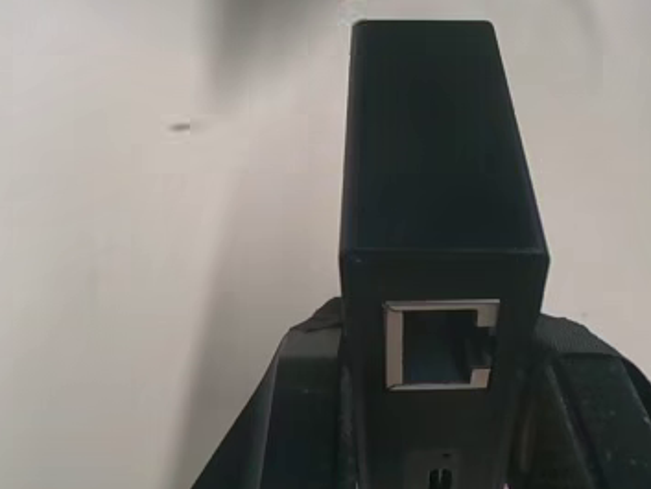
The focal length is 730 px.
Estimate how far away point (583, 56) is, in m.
0.230
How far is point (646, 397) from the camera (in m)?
0.070
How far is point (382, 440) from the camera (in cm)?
8.6
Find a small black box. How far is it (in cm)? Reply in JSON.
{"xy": [443, 257], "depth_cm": 7.1}
